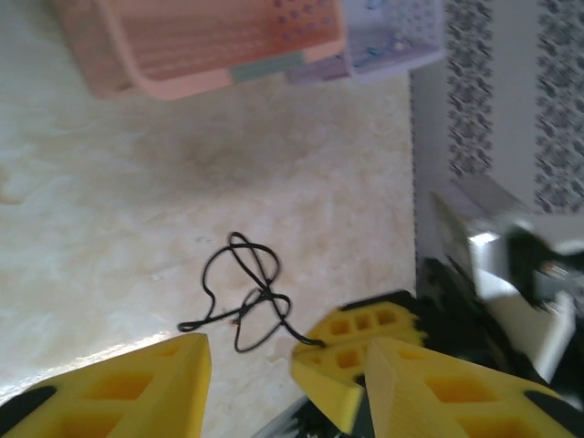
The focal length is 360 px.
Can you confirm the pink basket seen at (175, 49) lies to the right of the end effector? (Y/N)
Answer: N.
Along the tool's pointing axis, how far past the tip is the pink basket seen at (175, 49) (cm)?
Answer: 24.7 cm in the pointing direction.
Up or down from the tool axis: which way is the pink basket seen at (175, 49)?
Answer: It's up in the gripper's frame.
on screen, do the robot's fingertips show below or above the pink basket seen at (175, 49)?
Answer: The robot's fingertips appear below the pink basket seen at (175, 49) in the 2D image.
